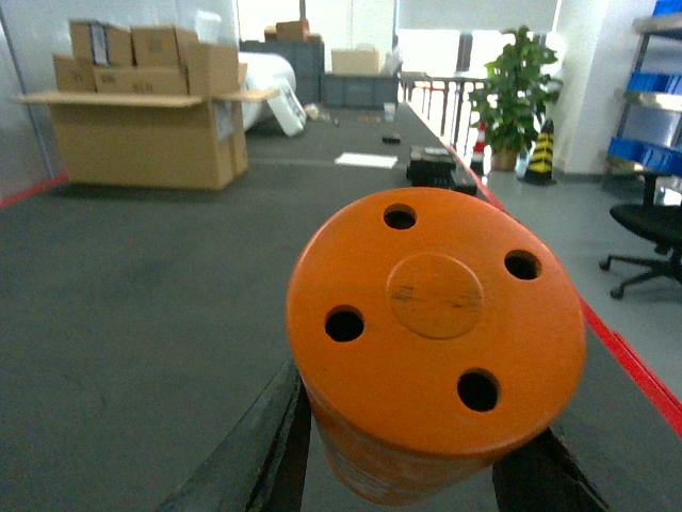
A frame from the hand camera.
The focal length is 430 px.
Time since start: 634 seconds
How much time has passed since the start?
634 seconds have passed since the start.
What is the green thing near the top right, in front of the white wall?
It is a leafy potted plant.
Relative to the camera, is the spot at <412, 469> nearer than the spot at <224, 305>?
Yes.
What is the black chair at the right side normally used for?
It is normally used for sitting on.
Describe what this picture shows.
A round orange object with four dark holes is held close to the camera by black gripper fingers, above a dark surface in a workroom with boxes, shelves and a plant behind.
What distance separates the spot at <250, 303> from the camera? Tell me briefly.
27.0 inches.
